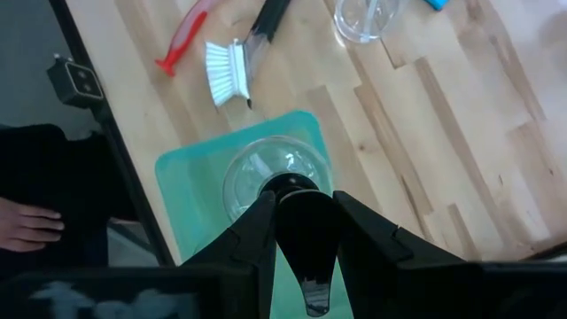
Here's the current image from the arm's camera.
As the crow flies, the surface at <98, 87> to the surface at <119, 118> is 46 mm.
Looking through the camera, the surface at <106, 212> is about 653 mm away.
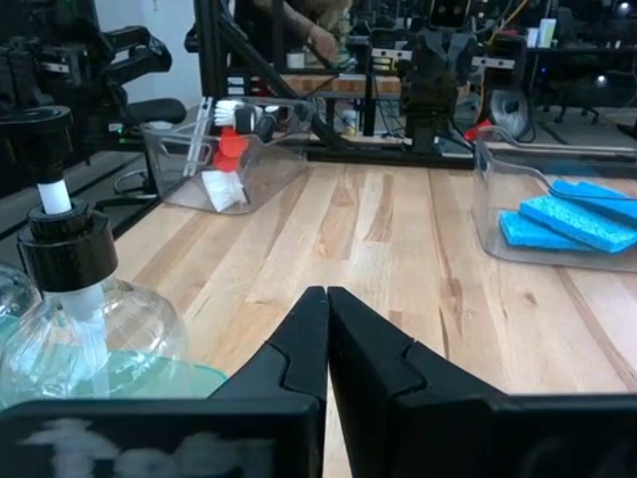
As the crow flies, the surface at <81, 262> to the surface at <573, 240> is 458 mm.
Looking through the camera, the surface at <573, 240> is about 456 mm away.
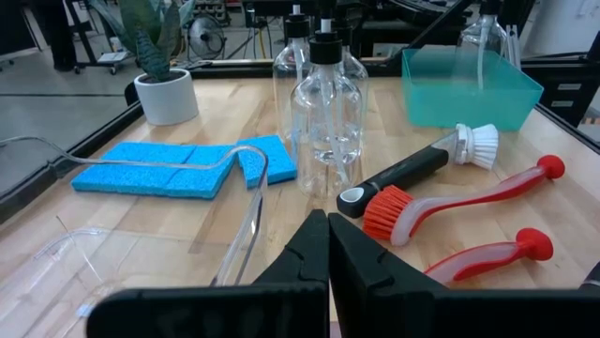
As the crow flies, the surface at <7, 228> to the surface at <86, 287> is 154 mm.
Looking through the camera, the surface at <307, 85> is about 312 mm away.
